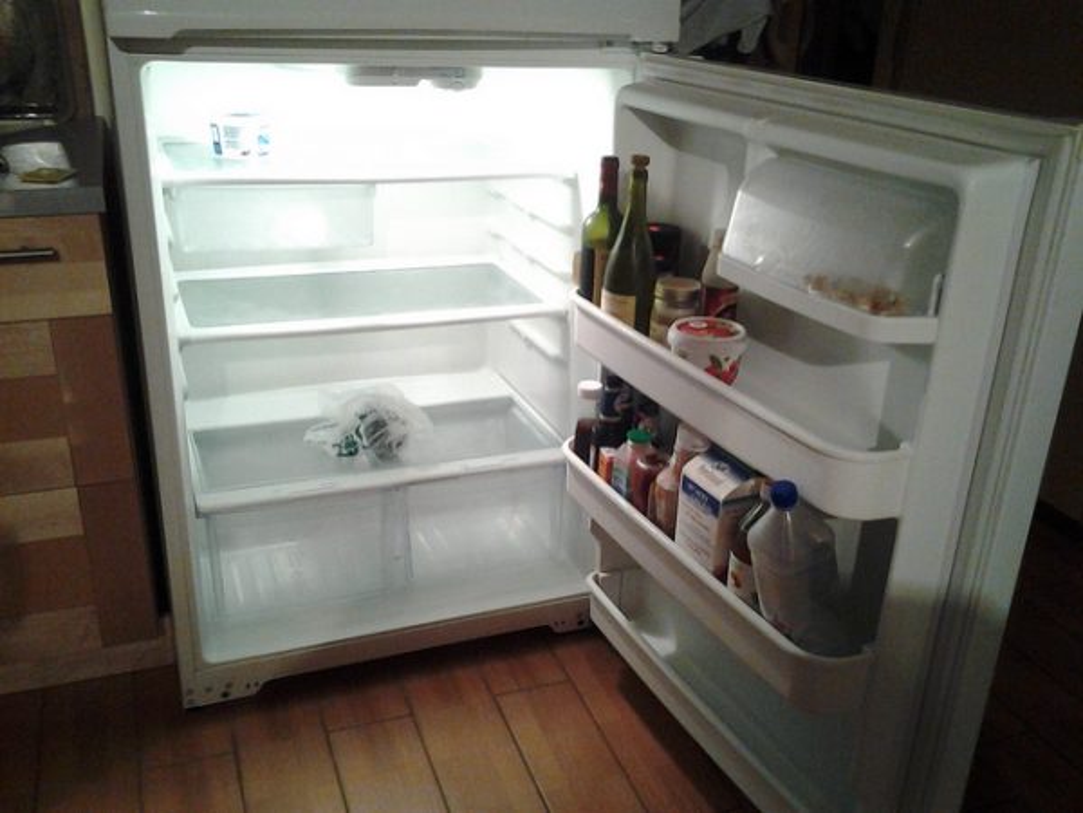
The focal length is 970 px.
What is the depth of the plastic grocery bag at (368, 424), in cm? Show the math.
Endpoints: (312, 425), (429, 436)
True size: about 23.1 cm
Size in the image = sqrt((429 - 312)^2 + (436 - 425)^2) = 118 px
Distance from the camera = focal length * true size / size in the image = 970 * 23.1 / 118 = 189.9 cm
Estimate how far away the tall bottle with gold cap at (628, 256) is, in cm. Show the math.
Endpoints: (645, 155), (624, 323)
True size: about 26.0 cm
Size in the image = sqrt((645 - 624)^2 + (323 - 155)^2) = 169 px
Distance from the camera = focal length * true size / size in the image = 970 * 26.0 / 169 = 149.2 cm
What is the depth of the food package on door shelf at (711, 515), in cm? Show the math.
Endpoints: (730, 456), (690, 557)
True size: about 14.8 cm
Size in the image = sqrt((730 - 690)^2 + (557 - 456)^2) = 109 px
Distance from the camera = focal length * true size / size in the image = 970 * 14.8 / 109 = 131.7 cm
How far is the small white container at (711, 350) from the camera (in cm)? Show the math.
Endpoints: (671, 325), (742, 360)
True size: about 10.6 cm
Size in the image = sqrt((742 - 671)^2 + (360 - 325)^2) = 79 px
Distance from the camera = focal length * true size / size in the image = 970 * 10.6 / 79 = 130.2 cm
